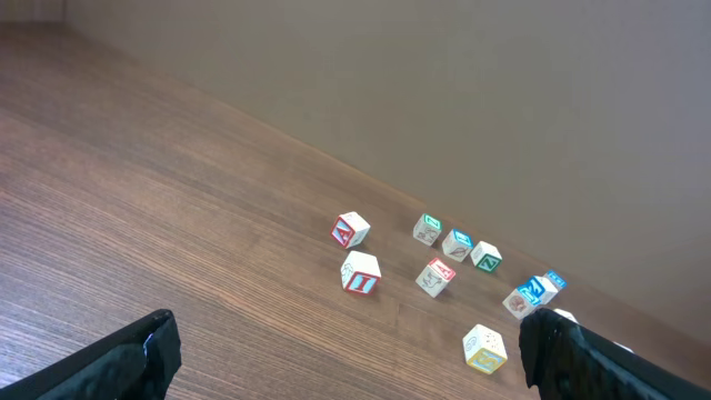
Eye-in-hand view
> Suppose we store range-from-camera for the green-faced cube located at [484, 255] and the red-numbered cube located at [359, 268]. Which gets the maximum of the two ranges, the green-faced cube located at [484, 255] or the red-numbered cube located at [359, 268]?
The green-faced cube.
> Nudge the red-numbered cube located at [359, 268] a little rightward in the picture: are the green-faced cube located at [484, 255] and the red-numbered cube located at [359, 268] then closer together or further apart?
Closer together.
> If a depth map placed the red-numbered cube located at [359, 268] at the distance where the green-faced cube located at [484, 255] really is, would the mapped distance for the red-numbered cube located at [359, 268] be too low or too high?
Too high.
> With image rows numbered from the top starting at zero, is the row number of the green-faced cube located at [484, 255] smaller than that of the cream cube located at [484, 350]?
Yes.
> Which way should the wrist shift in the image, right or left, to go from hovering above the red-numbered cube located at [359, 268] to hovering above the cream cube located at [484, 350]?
Right.
